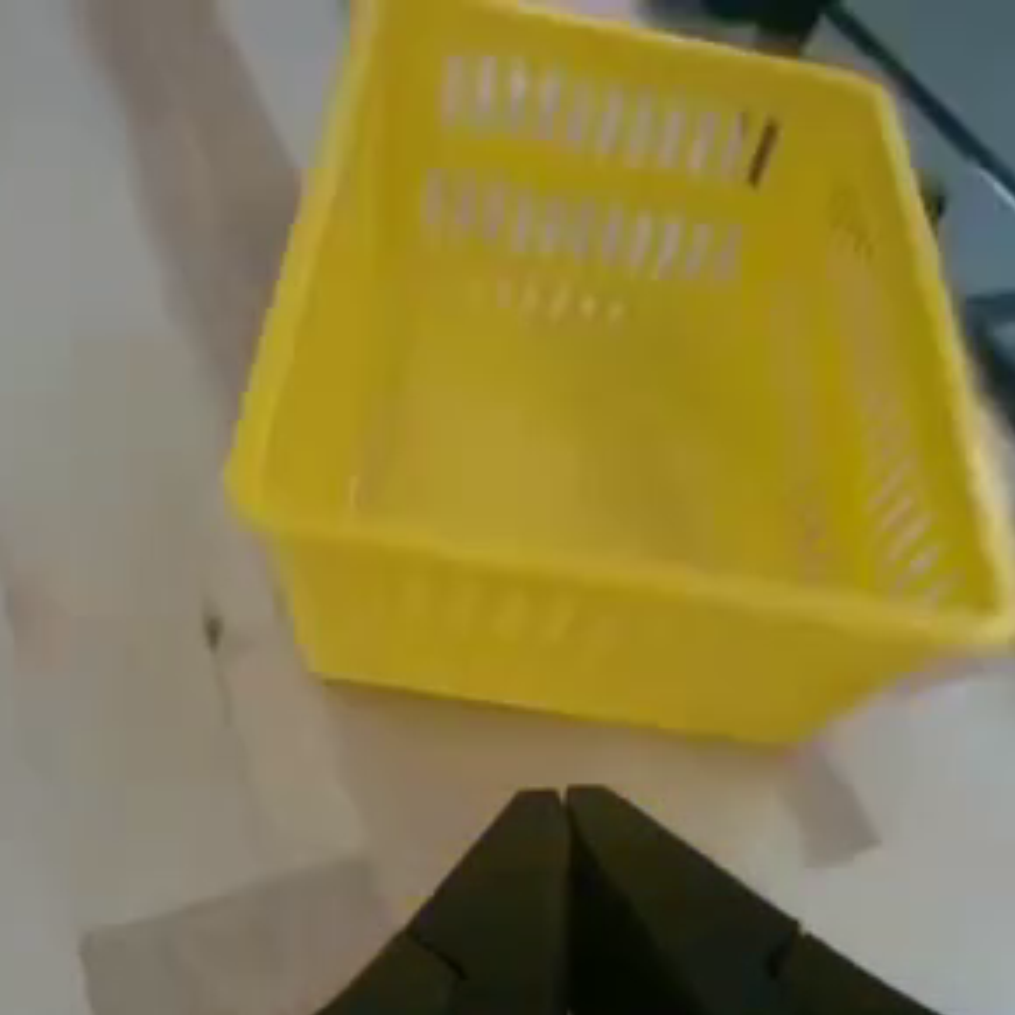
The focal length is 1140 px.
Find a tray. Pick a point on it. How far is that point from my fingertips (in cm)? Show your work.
Where the fingertips would meet: at (574, 839), depth ~ 11.0 cm
Tray: at (603, 390), depth ~ 26.0 cm
Ahead = object depth - fingertip depth = 26.0 - 11.0 = 15.0 cm
Right of the fingertips ~ 2.1 cm
Down from the fingertips ~ -7.7 cm
Distance = sqrt(ahead**2 + right**2 + down**2) = sqrt(15.0**2 + 2.1**2 + (-7.7)**2) = 17.0 cm
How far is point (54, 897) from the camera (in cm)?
17.2
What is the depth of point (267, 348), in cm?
16.9
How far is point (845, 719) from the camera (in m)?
0.218
